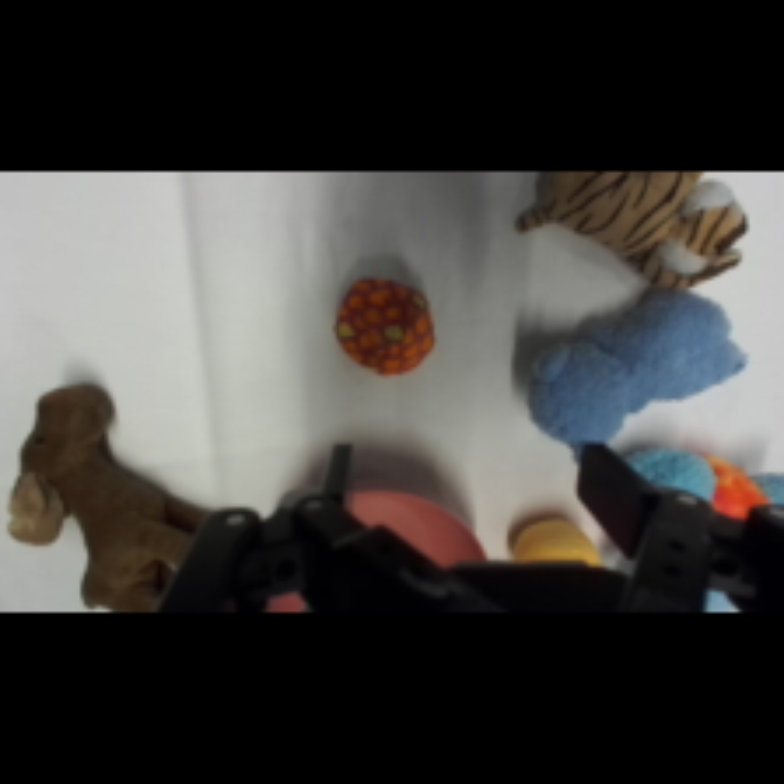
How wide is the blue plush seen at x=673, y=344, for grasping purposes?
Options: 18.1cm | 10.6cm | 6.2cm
6.2cm

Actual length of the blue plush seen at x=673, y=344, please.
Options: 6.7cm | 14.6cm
14.6cm

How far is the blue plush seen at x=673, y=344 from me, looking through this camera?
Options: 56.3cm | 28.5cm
28.5cm

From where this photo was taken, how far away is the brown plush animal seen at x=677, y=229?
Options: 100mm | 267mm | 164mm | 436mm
267mm

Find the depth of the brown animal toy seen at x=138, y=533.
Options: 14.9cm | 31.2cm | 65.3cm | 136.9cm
31.2cm

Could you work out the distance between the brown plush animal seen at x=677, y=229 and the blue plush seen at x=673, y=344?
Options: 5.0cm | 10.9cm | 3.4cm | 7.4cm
7.4cm

